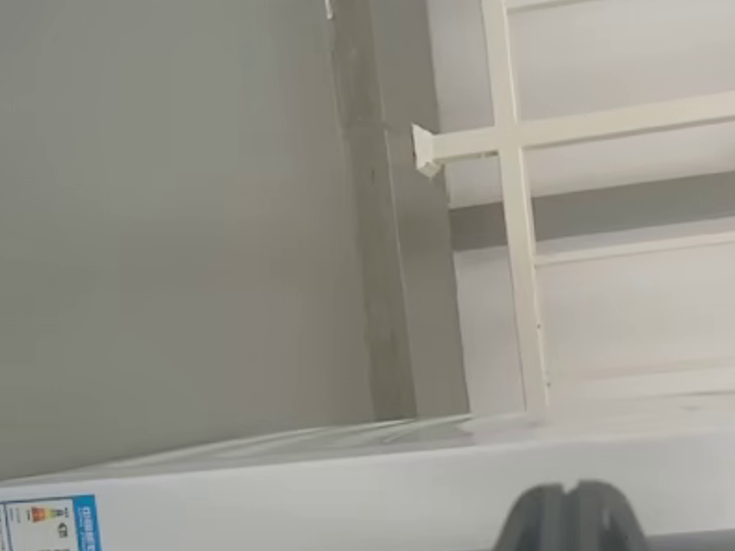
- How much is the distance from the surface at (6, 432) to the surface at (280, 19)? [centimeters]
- 55.9 centimeters.
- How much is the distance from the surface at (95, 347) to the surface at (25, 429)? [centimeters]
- 9.0 centimeters.
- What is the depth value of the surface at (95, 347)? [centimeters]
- 77.9 centimeters.
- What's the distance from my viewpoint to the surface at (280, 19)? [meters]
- 1.067 meters.
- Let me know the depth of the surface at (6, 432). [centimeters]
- 69.9 centimeters.
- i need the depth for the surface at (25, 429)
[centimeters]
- 71.3 centimeters.
